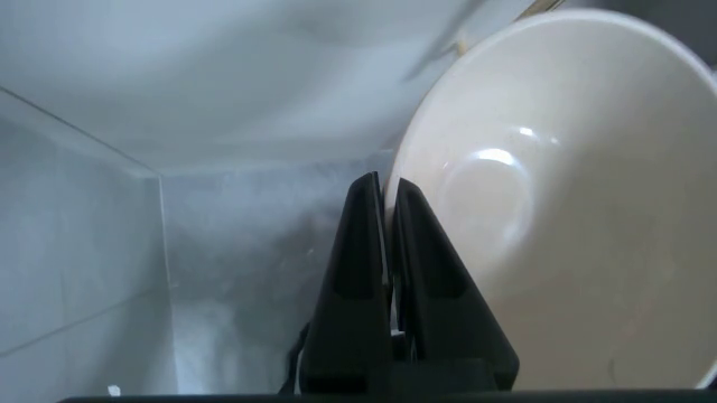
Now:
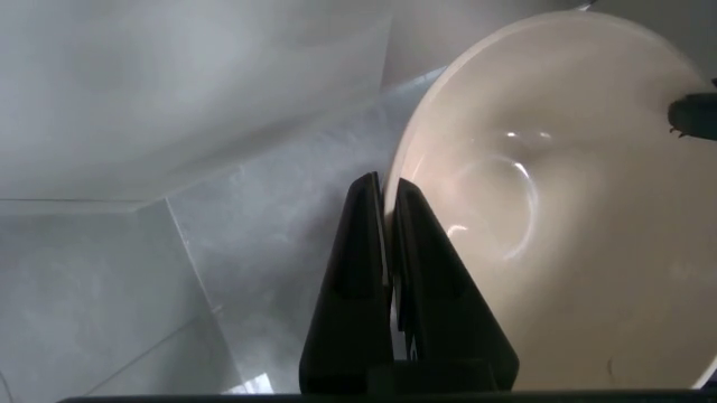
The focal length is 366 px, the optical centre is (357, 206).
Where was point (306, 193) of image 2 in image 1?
[285, 207]
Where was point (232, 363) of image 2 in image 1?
[171, 342]
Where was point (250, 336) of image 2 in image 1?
[196, 318]
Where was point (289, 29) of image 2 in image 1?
[367, 107]
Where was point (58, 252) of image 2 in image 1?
[99, 196]
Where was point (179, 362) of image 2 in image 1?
[144, 321]
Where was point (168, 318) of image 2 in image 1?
[144, 280]
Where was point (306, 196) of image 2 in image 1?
[284, 210]
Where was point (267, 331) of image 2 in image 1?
[213, 318]
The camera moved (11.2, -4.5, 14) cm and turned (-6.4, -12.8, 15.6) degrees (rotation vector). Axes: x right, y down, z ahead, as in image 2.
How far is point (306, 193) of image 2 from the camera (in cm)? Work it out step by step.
Match in image 1: (285, 207)
Lens distortion: small
Corrected for the turn = (285, 207) rotated by (6.4, 12.8, -15.6) degrees = (364, 175)
Parallax in x = 364 - 306 = 58 px
Pixels from centre = 364 - 357 = 7 px
Depth = (focal length * move right - pixels from centre * move ahead) / parallax = (366 * 11.2 - 7 * 14) / 58 = (4099.2 - 98) / 58 = 4001.2 / 58 = 69.0 cm
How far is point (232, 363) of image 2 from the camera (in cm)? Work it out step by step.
Match in image 1: (171, 342)
Lens distortion: small
Corrected for the turn = (171, 342) rotated by (6.4, 12.8, -15.6) degrees = (301, 319)
Parallax in x = 301 - 232 = 69 px
Pixels from centre = 301 - 357 = -56 px
Depth = (focal length * move right - pixels from centre * move ahead) / parallax = (366 * 11.2 - (-56) * 14) / 69 = (4099.2 - (-784)) / 69 = 4883.2 / 69 = 70.8 cm
